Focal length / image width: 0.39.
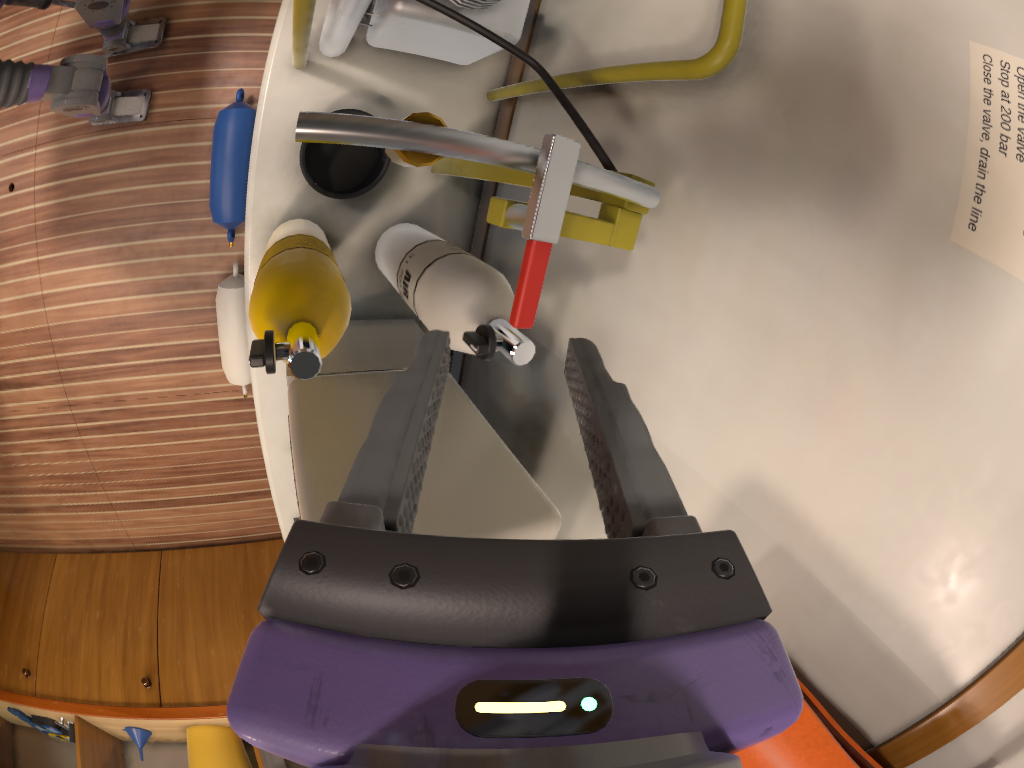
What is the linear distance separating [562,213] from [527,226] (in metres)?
0.024

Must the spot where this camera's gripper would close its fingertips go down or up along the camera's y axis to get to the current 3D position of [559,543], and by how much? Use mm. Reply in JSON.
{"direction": "down", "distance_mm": 40}

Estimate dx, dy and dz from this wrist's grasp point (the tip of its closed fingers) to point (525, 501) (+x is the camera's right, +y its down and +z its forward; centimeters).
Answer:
(1.6, 13.6, 23.6)

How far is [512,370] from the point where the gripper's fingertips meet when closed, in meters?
0.523

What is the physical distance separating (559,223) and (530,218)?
0.019 metres

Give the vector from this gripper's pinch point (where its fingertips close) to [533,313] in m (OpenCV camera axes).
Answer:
(0.016, -0.033, 0.092)

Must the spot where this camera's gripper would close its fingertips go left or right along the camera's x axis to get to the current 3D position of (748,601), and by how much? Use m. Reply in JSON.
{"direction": "right", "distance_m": 0.040}

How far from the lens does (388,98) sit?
544 mm

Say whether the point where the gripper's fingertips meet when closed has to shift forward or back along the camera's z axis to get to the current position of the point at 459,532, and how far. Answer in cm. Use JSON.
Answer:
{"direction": "forward", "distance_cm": 18.1}

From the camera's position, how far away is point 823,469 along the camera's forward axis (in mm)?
266

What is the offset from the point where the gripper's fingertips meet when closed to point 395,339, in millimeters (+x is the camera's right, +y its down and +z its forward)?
(-206, -66, 522)

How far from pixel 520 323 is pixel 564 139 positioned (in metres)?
0.120

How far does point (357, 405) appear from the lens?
48.9cm

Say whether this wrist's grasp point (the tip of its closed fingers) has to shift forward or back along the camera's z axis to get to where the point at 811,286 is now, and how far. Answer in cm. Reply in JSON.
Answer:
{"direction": "forward", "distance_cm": 9.9}

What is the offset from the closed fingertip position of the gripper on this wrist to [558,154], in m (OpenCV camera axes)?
(0.029, -0.121, 0.040)

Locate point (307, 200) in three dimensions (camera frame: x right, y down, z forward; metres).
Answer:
(-0.350, -0.314, 0.574)

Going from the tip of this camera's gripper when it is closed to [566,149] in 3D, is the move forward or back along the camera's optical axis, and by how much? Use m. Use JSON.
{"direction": "forward", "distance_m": 0.041}

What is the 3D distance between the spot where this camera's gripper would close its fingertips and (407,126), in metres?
0.142

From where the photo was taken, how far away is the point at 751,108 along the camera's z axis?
10.82 inches

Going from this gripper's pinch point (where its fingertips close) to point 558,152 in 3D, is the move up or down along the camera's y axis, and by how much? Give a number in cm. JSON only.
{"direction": "up", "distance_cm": 12.2}
